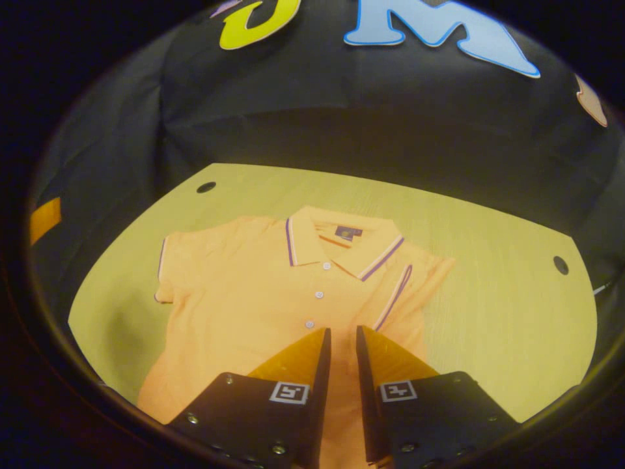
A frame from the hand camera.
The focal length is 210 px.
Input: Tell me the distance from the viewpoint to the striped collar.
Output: 0.327 m.
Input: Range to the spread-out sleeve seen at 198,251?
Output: 0.259 m.
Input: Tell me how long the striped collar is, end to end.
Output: 0.159 m.
